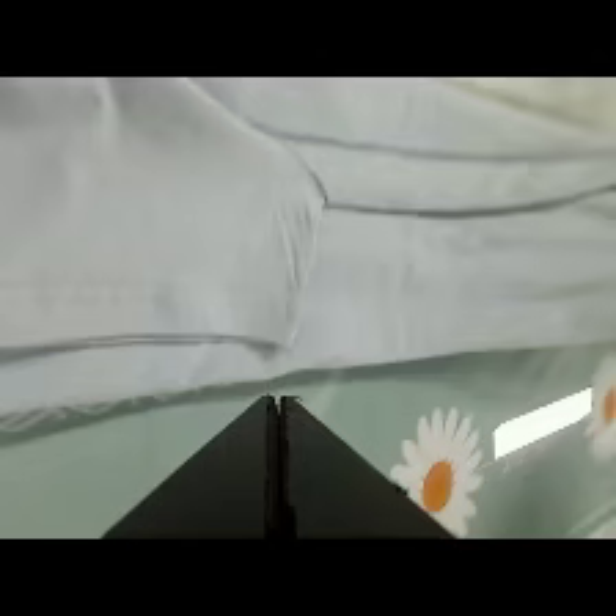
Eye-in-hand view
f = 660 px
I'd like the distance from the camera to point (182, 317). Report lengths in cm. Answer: 31.5
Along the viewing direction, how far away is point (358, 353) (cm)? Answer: 40.3
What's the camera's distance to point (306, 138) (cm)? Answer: 35.9
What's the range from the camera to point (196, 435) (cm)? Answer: 32.6
